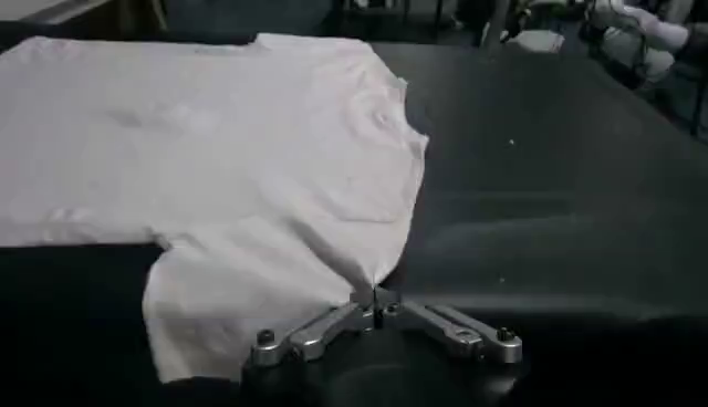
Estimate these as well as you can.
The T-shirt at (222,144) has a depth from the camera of 38.8cm.
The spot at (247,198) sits 31.6cm from the camera.
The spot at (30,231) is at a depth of 28.6cm.
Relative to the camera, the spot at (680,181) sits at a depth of 39.1cm.
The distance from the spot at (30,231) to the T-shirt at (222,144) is 17.9cm.
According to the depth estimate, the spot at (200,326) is 20.4cm from the camera.
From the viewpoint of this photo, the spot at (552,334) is 26.0cm away.
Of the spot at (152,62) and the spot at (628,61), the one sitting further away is the spot at (628,61).
